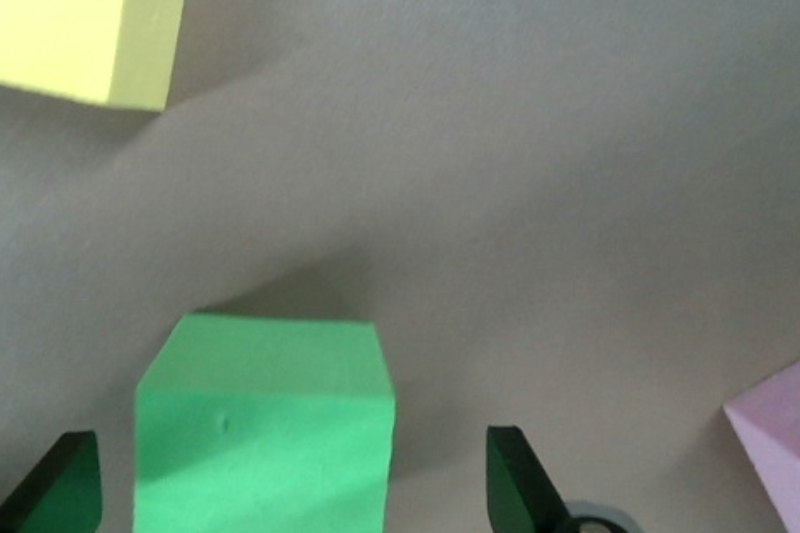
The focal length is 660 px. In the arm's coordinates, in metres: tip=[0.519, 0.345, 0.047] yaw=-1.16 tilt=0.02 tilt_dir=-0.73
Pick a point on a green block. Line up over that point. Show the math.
Green block: pixel (262, 415)
Spot straight below the gripper: (293, 440)
Offset right in the image ≈ -0.006 m
Offset up in the image ≈ 0.010 m
Image right, in the arm's axes = (cos(yaw), sin(yaw)) = (cos(-1.16), sin(-1.16)) = (0.399, -0.917)
Image up, in the arm's axes = (-sin(yaw), cos(yaw)) = (0.917, 0.399)
Move = offset right × image right + offset up × image up = -0.006 × (0.399, -0.917) + 0.010 × (0.917, 0.399) = (0.007, 0.009) m
New position = tip + move = (0.519, 0.345) + (0.007, 0.009) = (0.526, 0.354) m
Length of the move = √(0.007² + 0.009²) = 0.011 m
Already lined up (within 0.02 m)? 0.011 < 0.02, so yes
